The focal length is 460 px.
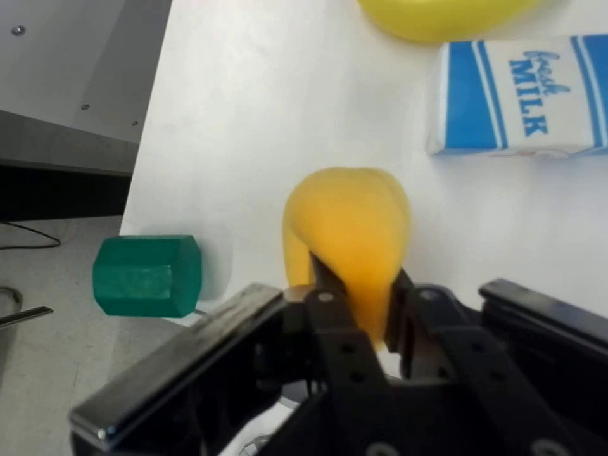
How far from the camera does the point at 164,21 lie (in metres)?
0.37

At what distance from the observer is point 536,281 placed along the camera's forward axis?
221 millimetres

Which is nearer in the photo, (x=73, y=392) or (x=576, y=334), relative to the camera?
(x=576, y=334)

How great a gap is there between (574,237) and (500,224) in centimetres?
3.1

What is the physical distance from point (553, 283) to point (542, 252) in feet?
0.05

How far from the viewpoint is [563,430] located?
0.08 m

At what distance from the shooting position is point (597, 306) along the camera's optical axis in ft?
0.71

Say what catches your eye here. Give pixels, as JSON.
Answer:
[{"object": "orange plush toy", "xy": [353, 208]}]

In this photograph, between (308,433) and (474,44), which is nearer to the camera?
(308,433)

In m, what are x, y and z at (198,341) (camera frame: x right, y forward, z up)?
(-0.024, 0.105, -0.026)

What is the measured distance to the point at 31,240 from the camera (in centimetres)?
115.9

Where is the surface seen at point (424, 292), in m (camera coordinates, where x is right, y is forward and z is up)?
(0.034, 0.133, -0.018)

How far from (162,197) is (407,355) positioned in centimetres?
16.2

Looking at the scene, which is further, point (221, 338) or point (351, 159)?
point (351, 159)

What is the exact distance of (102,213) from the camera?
32.14 inches

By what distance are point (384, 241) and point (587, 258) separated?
0.389 feet

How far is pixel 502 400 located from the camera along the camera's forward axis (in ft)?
0.28

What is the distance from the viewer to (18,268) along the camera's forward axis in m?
1.17
